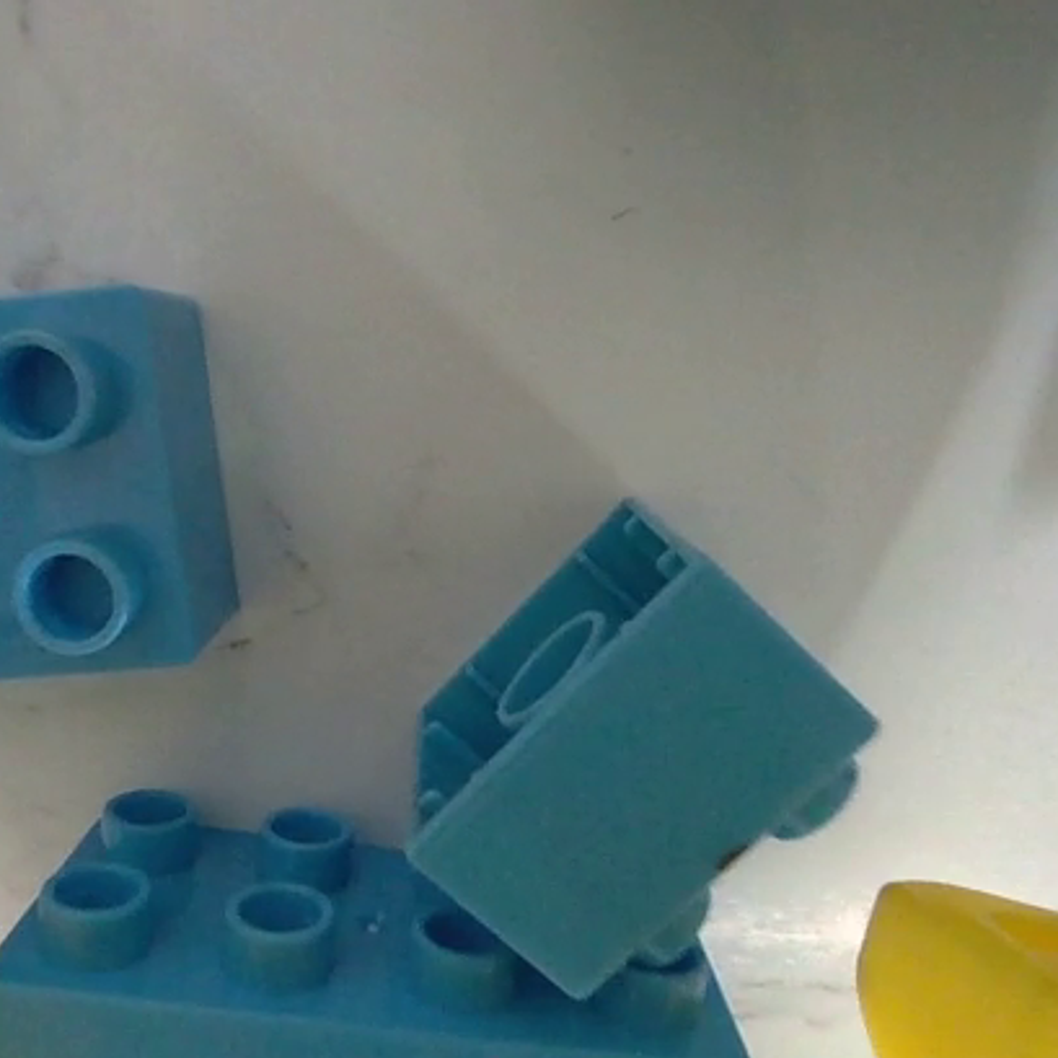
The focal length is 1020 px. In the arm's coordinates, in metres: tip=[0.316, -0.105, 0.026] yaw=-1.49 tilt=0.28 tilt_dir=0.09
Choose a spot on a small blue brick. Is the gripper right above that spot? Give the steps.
Small blue brick: pixel (637, 725)
Spot straight below the gripper: (423, 932)
Gap right in the picture ≈ 0.015 m
Gap up in the picture ≈ 0.027 m
Picture right, in the arm's axes = (cos(yaw), sin(yaw)) = (cos(-1.49), sin(-1.49)) = (0.081, -0.997)
Picture up, in the arm's axes = (-sin(yaw), cos(yaw)) = (0.997, 0.081)
Move = gap right * picture right + gap up * picture up = 0.015 * (0.081, -0.997) + 0.027 * (0.997, 0.081) = (0.028, -0.013) m
Target = tip + move = (0.316, -0.105) + (0.028, -0.013) = (0.344, -0.118) m
Length of the move = sqrt(0.028^2 + (-0.013)^2) = 0.031 m
Lined up (within 0.02 m)? 0.031 >= 0.02, so no
